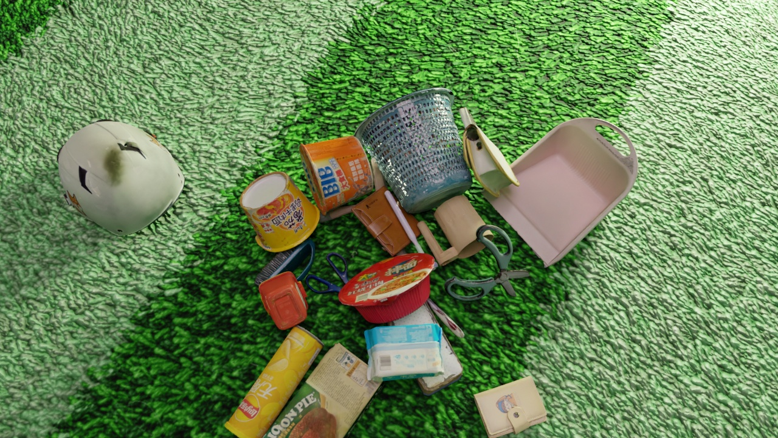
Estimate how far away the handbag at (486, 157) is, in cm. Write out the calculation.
Edge pixels: (460, 108), (506, 186)
Real size ≈ 18.6 cm
Size in pixels = √((506 - 460)² + (186 - 108)²) = 91 px
Focal length ≈ 560 px
Depth = focal length × real size / size in pixels = 560 × 18.6 / 91 = 114.5 cm
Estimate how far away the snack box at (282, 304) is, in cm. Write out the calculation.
Edge pixels: (274, 276), (296, 325)
Real size ≈ 10.1 cm
Size in pixels = √((296 - 274)² + (325 - 276)²) = 54 px
Depth = focal length × real size / size in pixels = 560 × 10.1 / 54 = 104.7 cm
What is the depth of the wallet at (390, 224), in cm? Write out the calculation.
Edge pixels: (366, 197), (409, 244)
Real size ≈ 13.1 cm
Size in pixels = √((409 - 366)² + (244 - 197)²) = 64 px
Depth = focal length × real size / size in pixels = 560 × 13.1 / 64 = 114.6 cm
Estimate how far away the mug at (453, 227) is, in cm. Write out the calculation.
Edge pixels: (428, 246), (480, 216)
Real size ≈ 12.2 cm
Size in pixels = √((480 - 428)² + (246 - 216)²) = 60 px
Depth = focal length × real size / size in pixels = 560 × 12.2 / 60 = 113.9 cm
